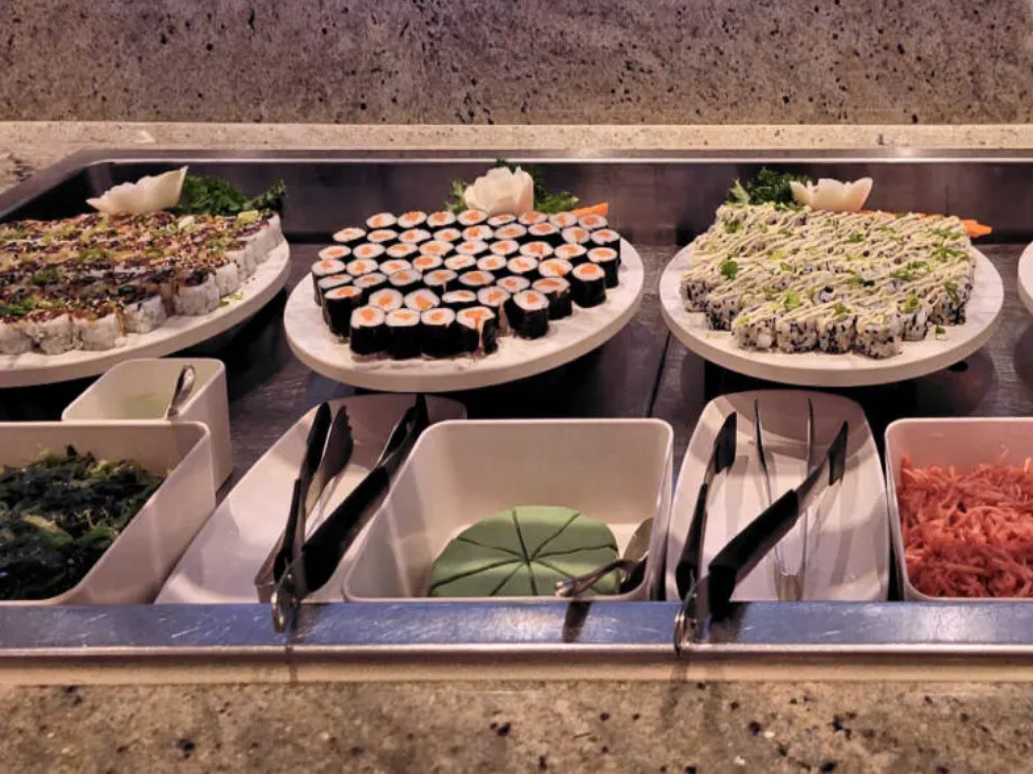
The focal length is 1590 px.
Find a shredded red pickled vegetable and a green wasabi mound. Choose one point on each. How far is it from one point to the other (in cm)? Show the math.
Shredded red pickled vegetable: at (1024, 536), depth ≈ 111.4 cm
Green wasabi mound: at (524, 554), depth ≈ 113.3 cm
Gap in the image plane ≈ 35.2 cm
Depth gap = 113.3 - 111.4 = 1.9 cm
Distance = sqrt(gap in the image plane^2 + depth gap^2) = sqrt(35.2^2 + 1.9^2) = 35.3 cm
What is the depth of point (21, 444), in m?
1.188
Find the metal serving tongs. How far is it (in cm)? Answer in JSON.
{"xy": [754, 546], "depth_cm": 99.6}
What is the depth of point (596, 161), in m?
1.709
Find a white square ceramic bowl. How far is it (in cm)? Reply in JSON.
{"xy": [513, 479], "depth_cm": 122.5}
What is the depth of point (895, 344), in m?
1.284
